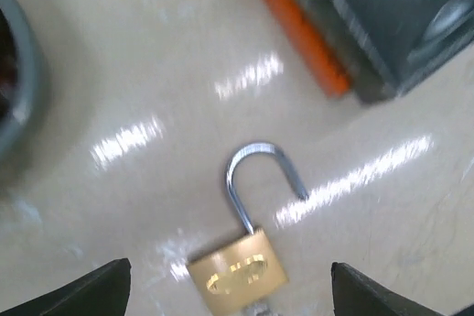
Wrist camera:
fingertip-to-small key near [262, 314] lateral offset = right by 19 millimetres
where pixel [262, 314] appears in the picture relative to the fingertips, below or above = below
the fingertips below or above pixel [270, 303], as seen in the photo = above
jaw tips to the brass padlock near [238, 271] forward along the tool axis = 66 millimetres
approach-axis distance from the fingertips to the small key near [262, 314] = 53 millimetres
